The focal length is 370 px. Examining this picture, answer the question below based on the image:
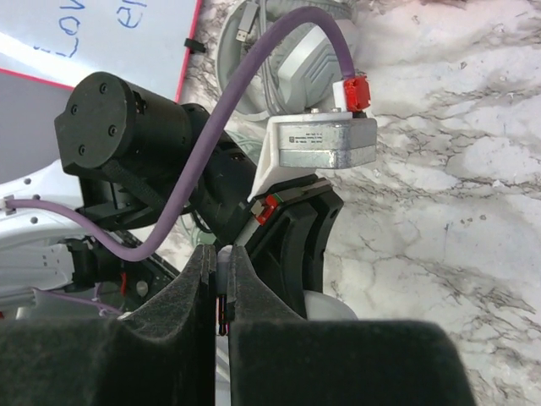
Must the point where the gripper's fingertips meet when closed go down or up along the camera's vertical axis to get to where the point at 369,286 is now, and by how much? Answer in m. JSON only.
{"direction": "down", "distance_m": 0.082}

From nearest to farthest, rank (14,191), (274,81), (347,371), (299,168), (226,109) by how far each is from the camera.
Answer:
(347,371) < (226,109) < (299,168) < (14,191) < (274,81)

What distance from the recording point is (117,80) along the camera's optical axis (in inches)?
7.77

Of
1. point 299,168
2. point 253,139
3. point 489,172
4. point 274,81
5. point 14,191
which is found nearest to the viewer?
point 299,168

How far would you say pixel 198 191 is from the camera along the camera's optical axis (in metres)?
0.257

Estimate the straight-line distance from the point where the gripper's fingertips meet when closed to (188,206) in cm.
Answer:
13.6

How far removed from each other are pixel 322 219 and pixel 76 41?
521 mm

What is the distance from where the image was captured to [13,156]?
0.724m

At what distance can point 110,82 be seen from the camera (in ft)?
0.656

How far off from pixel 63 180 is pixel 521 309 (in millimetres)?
448

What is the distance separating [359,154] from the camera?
18.8cm

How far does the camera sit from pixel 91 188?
28.6 centimetres

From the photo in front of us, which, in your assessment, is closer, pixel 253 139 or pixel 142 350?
pixel 142 350

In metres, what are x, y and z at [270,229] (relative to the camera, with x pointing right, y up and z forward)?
(0.000, -0.016, 0.222)

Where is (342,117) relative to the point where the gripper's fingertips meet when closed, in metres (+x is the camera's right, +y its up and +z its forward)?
(0.054, 0.062, 0.038)

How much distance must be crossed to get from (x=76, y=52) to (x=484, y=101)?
0.562 meters

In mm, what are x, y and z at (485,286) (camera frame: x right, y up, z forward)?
(224, -87, 402)

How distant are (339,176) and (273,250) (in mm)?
274

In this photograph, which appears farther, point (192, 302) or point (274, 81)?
point (274, 81)

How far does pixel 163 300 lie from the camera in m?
0.087

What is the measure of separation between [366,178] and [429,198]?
75mm

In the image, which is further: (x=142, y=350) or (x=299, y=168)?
(x=299, y=168)

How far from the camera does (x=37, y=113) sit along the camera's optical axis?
72.9 cm

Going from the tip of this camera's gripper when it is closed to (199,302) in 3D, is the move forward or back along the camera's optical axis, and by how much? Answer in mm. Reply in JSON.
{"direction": "back", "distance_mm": 61}

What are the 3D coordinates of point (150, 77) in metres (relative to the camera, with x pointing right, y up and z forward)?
(-0.197, 0.206, 0.586)

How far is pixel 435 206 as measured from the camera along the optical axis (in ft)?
1.405

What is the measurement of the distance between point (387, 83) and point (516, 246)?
8.96 inches
